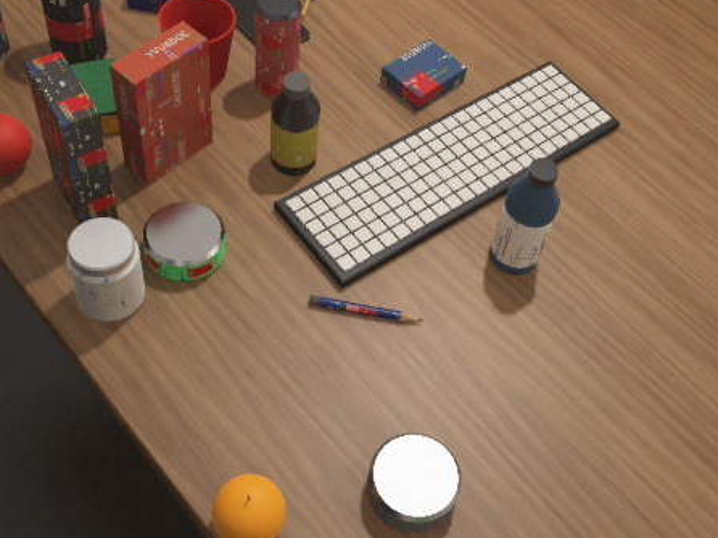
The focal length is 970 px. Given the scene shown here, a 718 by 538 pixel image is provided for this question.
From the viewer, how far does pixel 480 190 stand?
1.117m

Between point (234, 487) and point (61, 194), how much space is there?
418mm

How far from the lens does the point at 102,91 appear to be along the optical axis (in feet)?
3.696

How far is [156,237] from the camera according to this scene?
102.0 cm

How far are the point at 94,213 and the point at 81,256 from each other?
112 millimetres

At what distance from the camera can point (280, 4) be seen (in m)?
1.095

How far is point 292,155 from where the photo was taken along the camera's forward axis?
109.7 centimetres

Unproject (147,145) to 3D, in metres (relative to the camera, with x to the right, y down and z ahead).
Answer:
(-0.228, -0.133, 1.049)

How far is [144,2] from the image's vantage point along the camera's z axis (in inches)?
49.18

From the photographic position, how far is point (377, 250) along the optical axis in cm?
105.7

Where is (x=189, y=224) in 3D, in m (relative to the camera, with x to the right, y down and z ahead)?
(-0.179, -0.047, 1.033)

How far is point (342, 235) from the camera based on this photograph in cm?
106.4

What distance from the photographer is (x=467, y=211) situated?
1106mm

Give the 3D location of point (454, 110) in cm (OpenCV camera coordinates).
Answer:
(11.8, -19.6, 119.0)
